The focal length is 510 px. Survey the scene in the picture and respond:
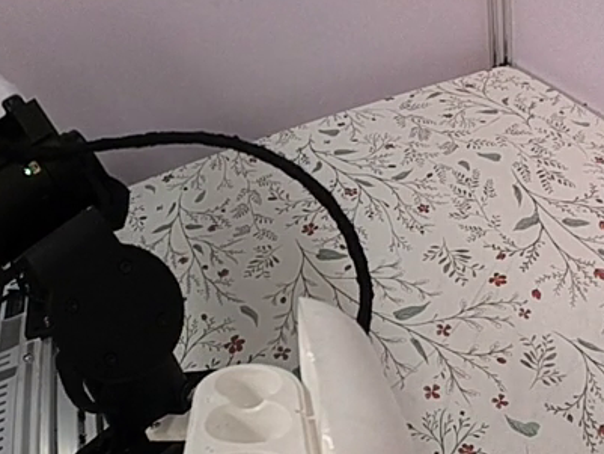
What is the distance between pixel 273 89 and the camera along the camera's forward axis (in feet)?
2.54

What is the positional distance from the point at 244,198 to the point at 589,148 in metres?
0.45

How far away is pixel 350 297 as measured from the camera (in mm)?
470

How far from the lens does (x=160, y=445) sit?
0.836 ft

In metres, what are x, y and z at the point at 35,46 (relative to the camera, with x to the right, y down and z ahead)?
(-0.355, -0.255, 0.607)

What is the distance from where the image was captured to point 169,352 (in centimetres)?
20.2

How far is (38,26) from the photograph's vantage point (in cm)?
59.5

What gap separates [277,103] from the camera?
78.9 centimetres

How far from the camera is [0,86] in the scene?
0.24 meters

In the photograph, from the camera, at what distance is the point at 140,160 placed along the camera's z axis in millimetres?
758

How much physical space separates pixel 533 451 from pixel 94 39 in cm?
68.9

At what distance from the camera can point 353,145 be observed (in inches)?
26.66

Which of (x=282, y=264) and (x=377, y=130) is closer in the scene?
(x=282, y=264)

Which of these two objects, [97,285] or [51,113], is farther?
[51,113]

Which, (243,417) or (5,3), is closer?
(243,417)

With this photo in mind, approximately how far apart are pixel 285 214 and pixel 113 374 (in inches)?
15.95

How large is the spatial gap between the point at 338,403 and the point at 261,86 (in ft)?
2.38

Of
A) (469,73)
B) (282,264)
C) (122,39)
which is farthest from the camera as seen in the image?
(469,73)

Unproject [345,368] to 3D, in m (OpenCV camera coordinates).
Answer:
(0.008, 0.025, 0.088)

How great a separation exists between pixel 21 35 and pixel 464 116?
0.62 meters

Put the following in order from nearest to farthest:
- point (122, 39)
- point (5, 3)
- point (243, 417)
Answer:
1. point (243, 417)
2. point (5, 3)
3. point (122, 39)

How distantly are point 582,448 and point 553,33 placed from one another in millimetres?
634

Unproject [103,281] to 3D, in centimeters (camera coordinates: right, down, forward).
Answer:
(-7.9, 2.1, 19.4)
